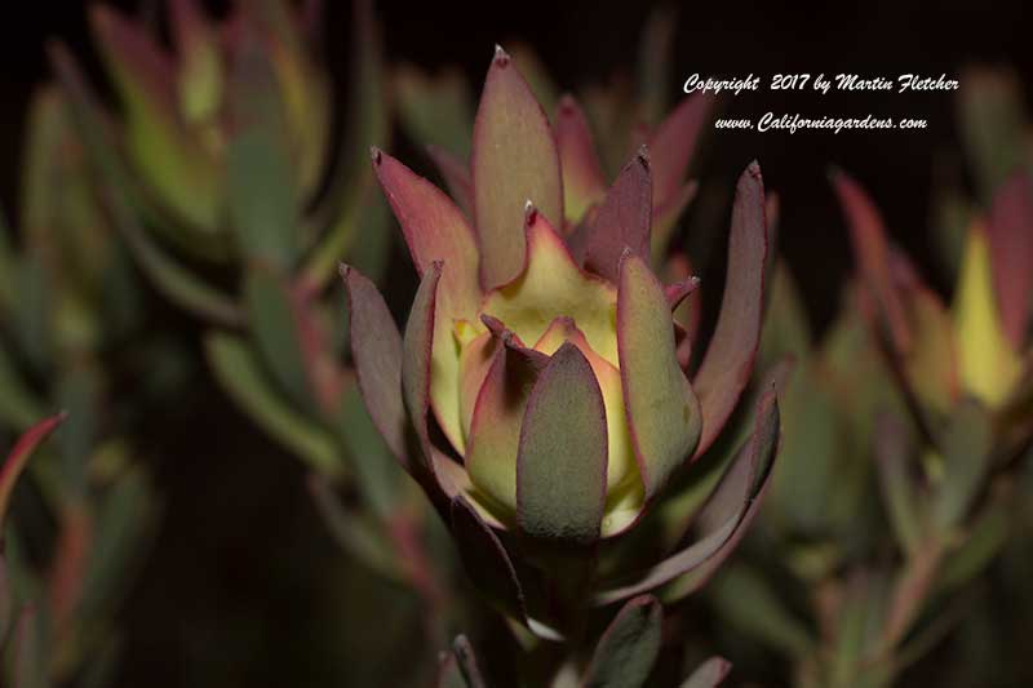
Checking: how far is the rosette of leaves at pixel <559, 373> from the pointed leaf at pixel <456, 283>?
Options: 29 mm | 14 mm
29 mm
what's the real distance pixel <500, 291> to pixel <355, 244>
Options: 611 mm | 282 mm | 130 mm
130 mm
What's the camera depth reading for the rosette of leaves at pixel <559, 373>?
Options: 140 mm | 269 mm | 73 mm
269 mm
